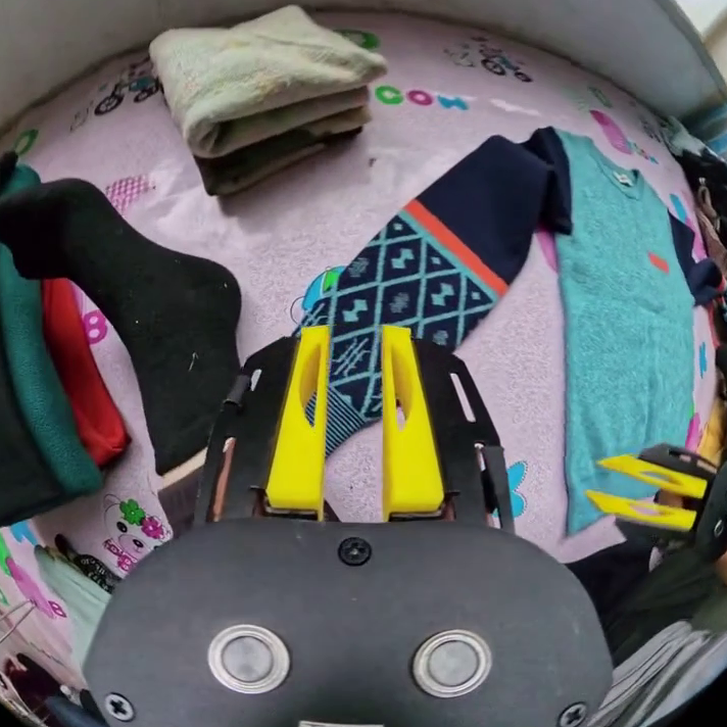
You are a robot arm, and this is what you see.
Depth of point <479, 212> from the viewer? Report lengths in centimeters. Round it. 26 cm
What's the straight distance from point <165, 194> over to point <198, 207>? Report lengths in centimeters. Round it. 5 cm
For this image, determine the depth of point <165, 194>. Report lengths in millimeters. 234 mm
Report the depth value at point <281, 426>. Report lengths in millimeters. 81 mm
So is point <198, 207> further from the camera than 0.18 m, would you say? Yes
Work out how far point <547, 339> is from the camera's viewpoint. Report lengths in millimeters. 267 mm
